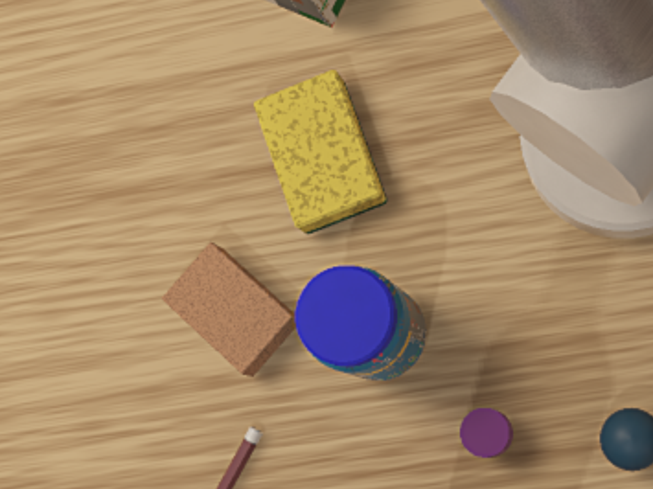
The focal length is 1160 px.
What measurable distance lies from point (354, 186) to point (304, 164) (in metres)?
0.04

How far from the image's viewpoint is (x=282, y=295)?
810 mm

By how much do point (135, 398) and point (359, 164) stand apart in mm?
227

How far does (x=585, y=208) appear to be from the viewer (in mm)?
734

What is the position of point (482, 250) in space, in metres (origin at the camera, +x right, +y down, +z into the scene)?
(0.106, 0.004, 0.781)

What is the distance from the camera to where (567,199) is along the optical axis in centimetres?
73.8

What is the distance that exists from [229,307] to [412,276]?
4.96 inches

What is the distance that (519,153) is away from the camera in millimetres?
787

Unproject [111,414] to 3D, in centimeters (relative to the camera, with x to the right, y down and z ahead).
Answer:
(-15.0, 11.9, 82.5)

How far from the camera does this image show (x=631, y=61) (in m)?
0.56

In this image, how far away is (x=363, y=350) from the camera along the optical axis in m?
0.68

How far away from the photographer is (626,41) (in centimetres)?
55.2

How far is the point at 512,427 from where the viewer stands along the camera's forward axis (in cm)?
75.4

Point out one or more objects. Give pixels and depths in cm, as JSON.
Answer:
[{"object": "cylinder", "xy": [486, 432], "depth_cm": 72.9}]
